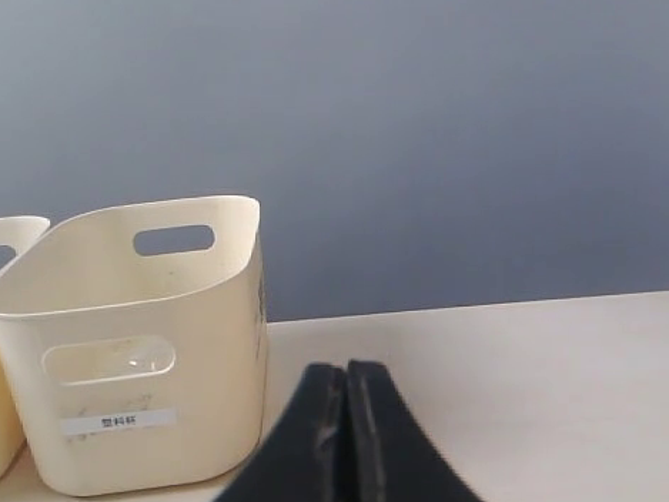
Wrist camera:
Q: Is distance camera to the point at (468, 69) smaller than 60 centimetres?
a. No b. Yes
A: a
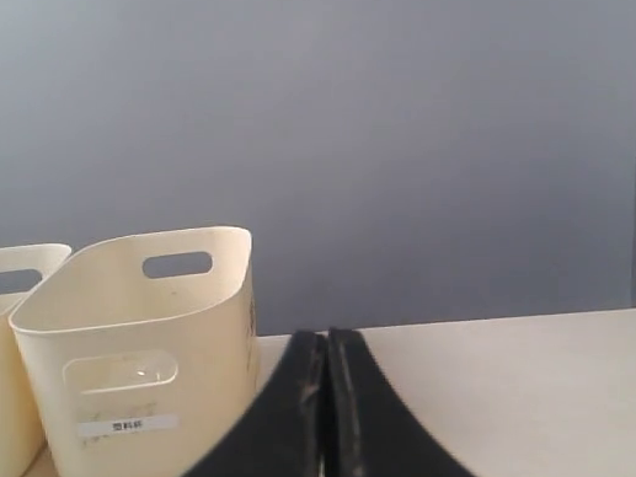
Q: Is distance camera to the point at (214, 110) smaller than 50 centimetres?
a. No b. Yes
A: a
